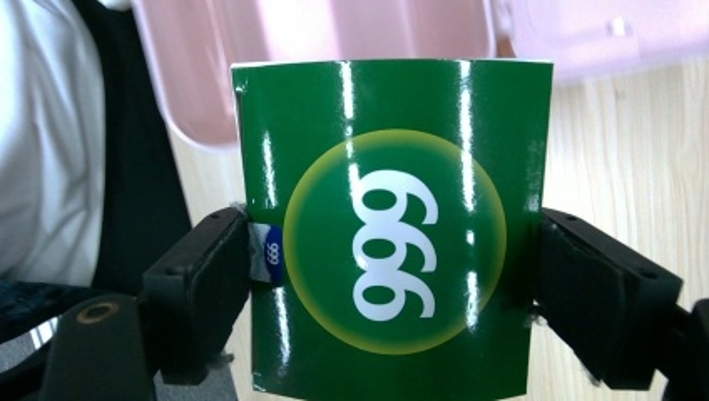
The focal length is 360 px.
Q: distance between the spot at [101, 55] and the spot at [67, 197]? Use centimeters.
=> Around 13.8 cm.
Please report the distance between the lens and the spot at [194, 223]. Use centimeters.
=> Around 30.8 cm.
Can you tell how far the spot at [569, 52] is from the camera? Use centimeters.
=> Around 29.0 cm.
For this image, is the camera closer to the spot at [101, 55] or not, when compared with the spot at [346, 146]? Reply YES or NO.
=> NO.
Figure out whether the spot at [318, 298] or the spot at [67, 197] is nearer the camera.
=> The spot at [318, 298].
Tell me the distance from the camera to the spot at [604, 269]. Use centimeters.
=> Around 6.8 cm.
